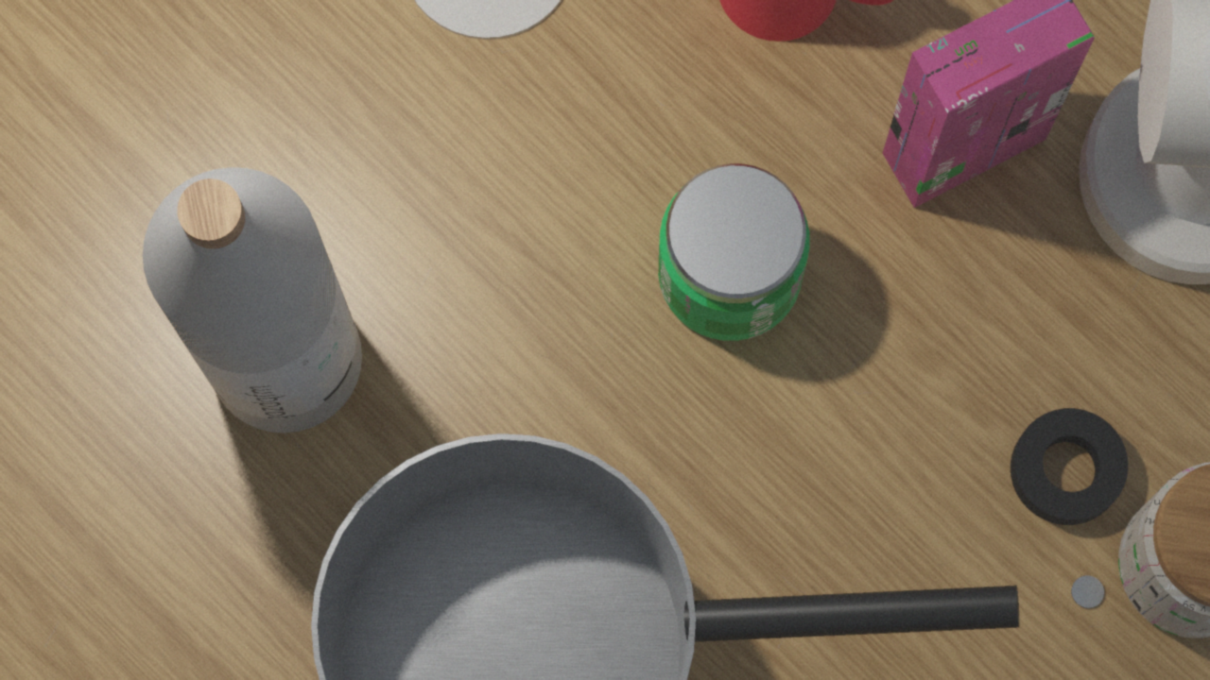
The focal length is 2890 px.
Input: Between the bottle seen at (254, 297) and the coin seen at (1087, 591), what's closest to the camera?
Output: the bottle
Input: depth from camera for the jar seen at (733, 251)
A rough figure will do.
Output: about 1.6 m
Input: Work out how far point (995, 120) is from the camera's viewpoint. A rough figure will do.
Output: about 1.6 m
Input: Distance of the coin seen at (1087, 591) relative to the bottle seen at (254, 297)? A rough figure will do.
Output: about 0.5 m
Input: what is distance of point (995, 480) to the camera
A rough figure will do.
Output: about 1.6 m
Input: Tell me how far into the scene point (254, 37) sits, measured from the camera. A rough figure will do.
Output: about 1.7 m
Input: Please determine how far apart point (995, 480) and point (1114, 380) are. A rough figure will do.
Output: about 0.1 m
Input: Point (1114, 380): more than 4 m from the lens or not? Write 1 for yes and 0 for no.
Output: 0
